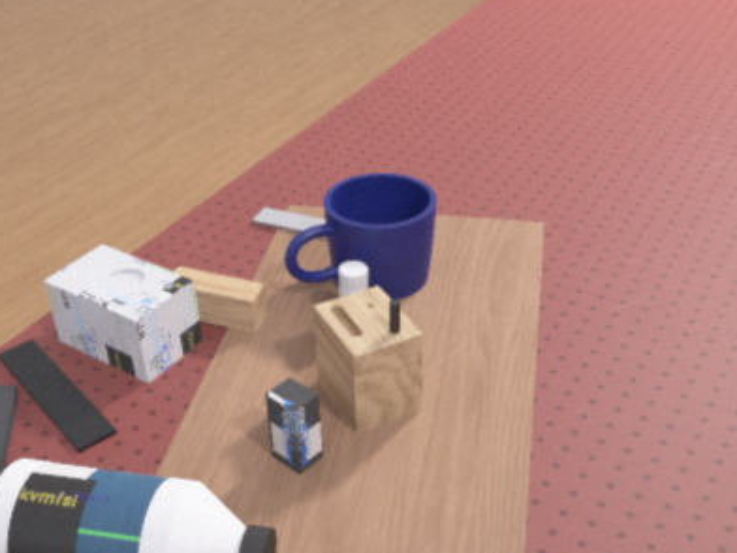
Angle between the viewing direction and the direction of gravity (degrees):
56
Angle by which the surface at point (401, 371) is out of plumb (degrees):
0
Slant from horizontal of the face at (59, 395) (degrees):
0
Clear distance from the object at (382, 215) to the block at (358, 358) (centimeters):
6.7
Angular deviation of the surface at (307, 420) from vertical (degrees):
0
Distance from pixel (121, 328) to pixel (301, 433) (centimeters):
16.5
